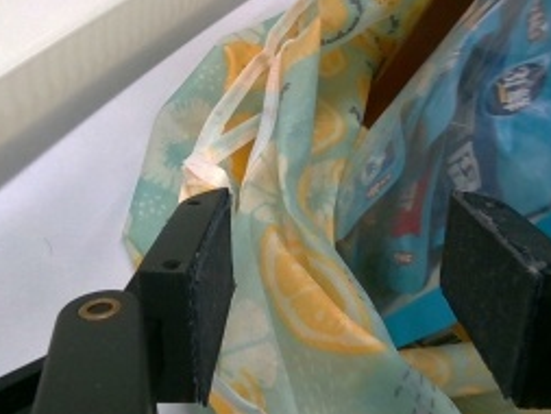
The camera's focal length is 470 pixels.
Of the two, the surface at (434,245) and the surface at (358,25), which one is farther back? Tell me briefly.

The surface at (358,25), by depth.

Estimate the distance between the camera and the surface at (62,225). In mm, please. A rough figure will do. Tell me briefly.

The surface at (62,225) sits about 176 mm away.

What's the depth of the surface at (173,349) in this frame in mm? A rough figure will do. Tell me briefly.

The camera is 79 mm from the surface at (173,349).

I need to know which is nearer the camera, the surface at (223,151) or the surface at (116,72). Tell me briefly.

It looks like the surface at (223,151) is nearer.

What is the direct line distance between the surface at (358,25) and the surface at (268,197) in mm? A rough figure will do. Tell me briefly.

Close to 98 mm.

depth from camera for the surface at (268,197)
In mm, please. A rough figure will do. Tell me briefly.

Depth: 149 mm.

For the log: distance between the surface at (62,225) and the surface at (116,72) in mm? A rough figure will do. Tell me briefly.

It comes to 83 mm.

